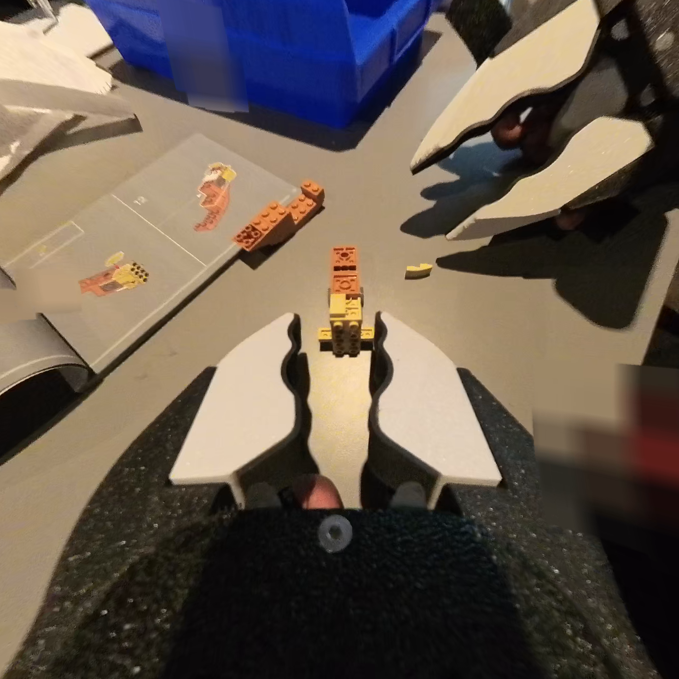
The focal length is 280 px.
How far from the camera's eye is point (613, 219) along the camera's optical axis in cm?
19.9

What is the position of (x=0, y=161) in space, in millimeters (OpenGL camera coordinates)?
(-279, 147, -234)

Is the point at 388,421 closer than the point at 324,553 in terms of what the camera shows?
No

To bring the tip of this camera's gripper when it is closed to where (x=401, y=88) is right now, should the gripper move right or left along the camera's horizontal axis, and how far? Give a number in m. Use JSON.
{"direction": "right", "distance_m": 0.060}

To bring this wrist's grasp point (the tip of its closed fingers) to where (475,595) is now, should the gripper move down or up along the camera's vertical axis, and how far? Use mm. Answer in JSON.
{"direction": "down", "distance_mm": 49}

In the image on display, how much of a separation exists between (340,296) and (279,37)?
0.685 feet

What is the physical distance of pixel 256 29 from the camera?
0.209 meters

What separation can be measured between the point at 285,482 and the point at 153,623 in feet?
0.121

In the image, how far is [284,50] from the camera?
0.213 m

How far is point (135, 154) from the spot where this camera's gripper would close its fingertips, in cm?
25.7

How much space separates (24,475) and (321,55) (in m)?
0.318

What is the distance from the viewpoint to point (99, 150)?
0.253m

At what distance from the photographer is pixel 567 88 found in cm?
14.0

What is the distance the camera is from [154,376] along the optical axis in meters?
0.168

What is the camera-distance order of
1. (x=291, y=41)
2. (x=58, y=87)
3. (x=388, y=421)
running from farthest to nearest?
(x=58, y=87) > (x=291, y=41) > (x=388, y=421)

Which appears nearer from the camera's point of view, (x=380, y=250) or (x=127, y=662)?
(x=127, y=662)

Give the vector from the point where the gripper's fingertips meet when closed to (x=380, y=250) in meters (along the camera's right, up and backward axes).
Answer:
(0.030, 0.051, -0.056)

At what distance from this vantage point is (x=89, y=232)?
0.209 m

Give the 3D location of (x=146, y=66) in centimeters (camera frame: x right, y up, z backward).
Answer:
(-20.0, 28.3, -29.5)

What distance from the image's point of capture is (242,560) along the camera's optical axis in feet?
0.150

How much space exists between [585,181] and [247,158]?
236 mm

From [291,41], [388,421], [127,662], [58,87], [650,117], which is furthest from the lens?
[58,87]

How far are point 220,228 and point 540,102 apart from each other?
205 millimetres

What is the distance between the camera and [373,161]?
23.4cm

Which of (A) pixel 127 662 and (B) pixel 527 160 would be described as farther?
(B) pixel 527 160

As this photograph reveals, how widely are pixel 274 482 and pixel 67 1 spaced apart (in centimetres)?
66.5

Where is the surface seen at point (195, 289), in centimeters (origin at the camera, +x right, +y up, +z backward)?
(-9.4, 3.3, -18.6)
